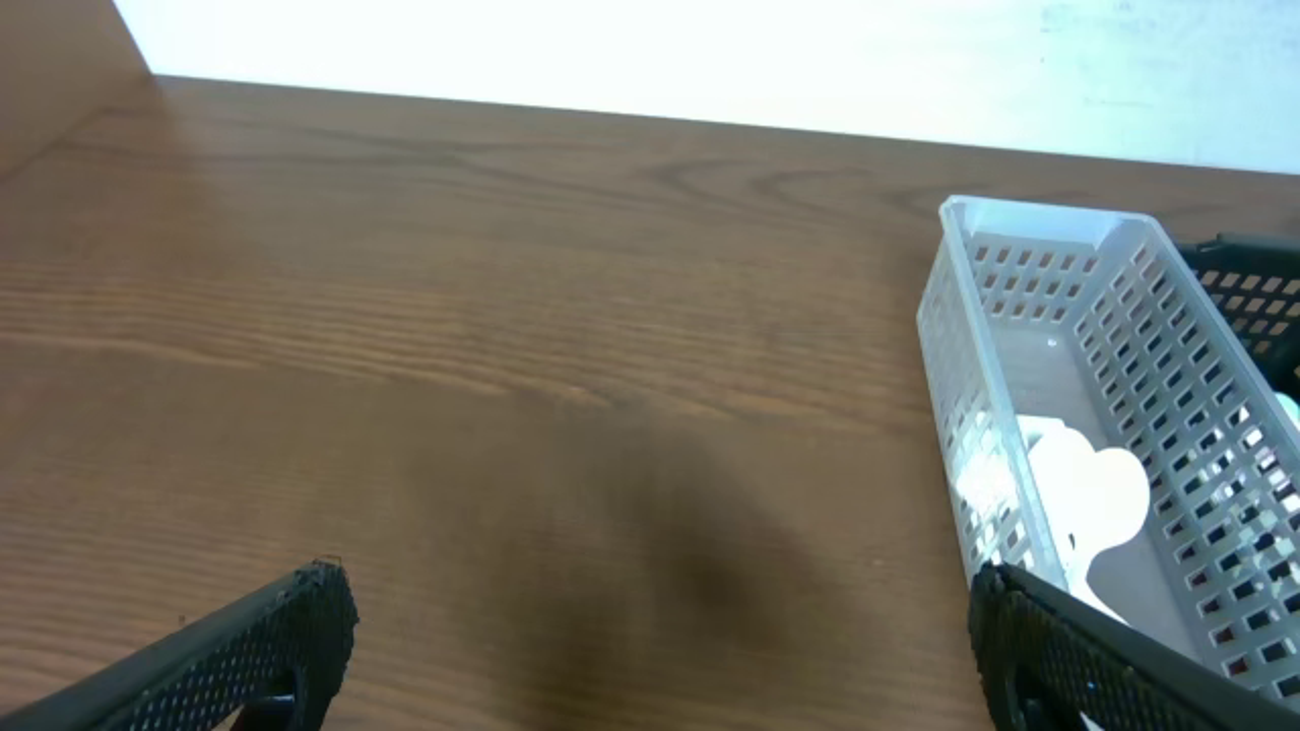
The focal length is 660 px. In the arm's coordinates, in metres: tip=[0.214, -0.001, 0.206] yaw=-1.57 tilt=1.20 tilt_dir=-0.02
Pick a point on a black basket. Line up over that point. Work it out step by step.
Black basket: at (1244, 264)
Spot straight below the gripper: below the picture
Error right in the picture: about 0.343 m
Error up in the picture: about 0.258 m
Picture right, in the arm's axes = (cos(yaw), sin(yaw)) = (cos(-1.57), sin(-1.57)) = (0.001, -1.000)
Picture up, in the arm's axes = (-sin(yaw), cos(yaw)) = (1.000, 0.001)
Move = error right * picture right + error up * picture up = 0.343 * (0.001, -1.000) + 0.258 * (1.000, 0.001) = (0.258, -0.343) m
New position = tip + move = (0.214, -0.001) + (0.258, -0.343) = (0.472, -0.344) m
Length of the move = sqrt(0.258^2 + (-0.343)^2) = 0.429 m
Lined up before the move (within 0.02 m)? 0.429 >= 0.02, so no
